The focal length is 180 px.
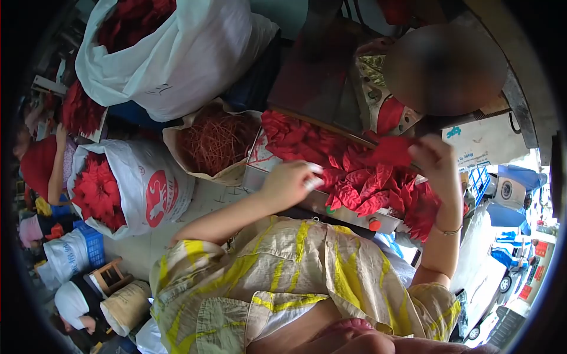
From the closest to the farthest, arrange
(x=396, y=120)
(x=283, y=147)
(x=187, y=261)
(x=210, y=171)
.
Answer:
(x=187, y=261) < (x=396, y=120) < (x=283, y=147) < (x=210, y=171)

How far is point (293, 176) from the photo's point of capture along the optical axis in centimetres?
34.4

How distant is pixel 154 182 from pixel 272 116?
0.586m

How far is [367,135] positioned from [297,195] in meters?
0.182

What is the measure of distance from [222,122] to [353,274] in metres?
0.580

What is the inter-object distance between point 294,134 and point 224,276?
1.169 feet

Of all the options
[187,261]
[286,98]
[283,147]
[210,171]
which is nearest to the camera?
[187,261]

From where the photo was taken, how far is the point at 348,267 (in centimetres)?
24.7

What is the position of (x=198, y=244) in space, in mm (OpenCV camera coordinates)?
(-153, 117, 269)

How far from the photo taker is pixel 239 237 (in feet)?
1.461

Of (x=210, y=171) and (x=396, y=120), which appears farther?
(x=210, y=171)

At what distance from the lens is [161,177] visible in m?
0.682

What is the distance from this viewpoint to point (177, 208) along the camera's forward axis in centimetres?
91.6

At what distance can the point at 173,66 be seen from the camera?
21.5 cm

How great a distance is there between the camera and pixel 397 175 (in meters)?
0.431

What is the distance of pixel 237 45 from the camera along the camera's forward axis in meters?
0.372

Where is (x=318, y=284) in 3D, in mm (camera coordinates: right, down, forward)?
(41, 143, 207)

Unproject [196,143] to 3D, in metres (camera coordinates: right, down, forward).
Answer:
(-0.331, -0.122, 0.595)

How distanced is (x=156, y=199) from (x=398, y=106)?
88.3cm

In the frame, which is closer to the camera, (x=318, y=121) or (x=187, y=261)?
(x=187, y=261)

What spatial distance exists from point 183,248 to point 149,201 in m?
0.516

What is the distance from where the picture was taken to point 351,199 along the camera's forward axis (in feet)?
1.454
